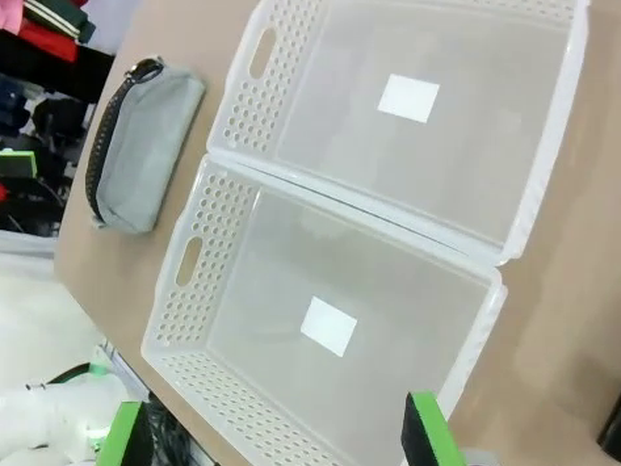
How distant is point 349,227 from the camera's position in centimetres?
40.8

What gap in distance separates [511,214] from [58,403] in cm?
72.2

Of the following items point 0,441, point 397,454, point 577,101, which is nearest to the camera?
point 577,101

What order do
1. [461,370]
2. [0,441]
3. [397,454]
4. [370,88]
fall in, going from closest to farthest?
[461,370]
[397,454]
[370,88]
[0,441]

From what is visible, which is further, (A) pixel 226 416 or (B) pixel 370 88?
(B) pixel 370 88

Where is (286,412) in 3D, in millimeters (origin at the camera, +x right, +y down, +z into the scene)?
(-20, 165, 418)

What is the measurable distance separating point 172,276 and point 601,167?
14.93 inches

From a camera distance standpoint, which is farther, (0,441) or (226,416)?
(0,441)

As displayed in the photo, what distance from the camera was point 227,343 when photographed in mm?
476

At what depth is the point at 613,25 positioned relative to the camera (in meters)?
0.29

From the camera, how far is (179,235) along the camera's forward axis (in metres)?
0.43

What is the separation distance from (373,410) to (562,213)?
212 mm

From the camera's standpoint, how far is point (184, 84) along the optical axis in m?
0.55

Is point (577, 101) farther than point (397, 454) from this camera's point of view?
No

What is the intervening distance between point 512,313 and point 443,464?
0.24 m

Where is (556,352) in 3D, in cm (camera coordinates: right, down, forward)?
(17.1, 7.9, 29.3)

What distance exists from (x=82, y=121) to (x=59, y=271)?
2464mm

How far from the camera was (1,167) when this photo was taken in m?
0.36

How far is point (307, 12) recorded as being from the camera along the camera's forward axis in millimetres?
446

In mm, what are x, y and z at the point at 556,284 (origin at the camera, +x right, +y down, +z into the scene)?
(172, 33, 301)

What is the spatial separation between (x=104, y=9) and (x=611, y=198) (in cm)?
334.6

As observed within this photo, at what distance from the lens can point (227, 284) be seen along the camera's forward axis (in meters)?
0.49

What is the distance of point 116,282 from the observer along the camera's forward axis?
623 mm
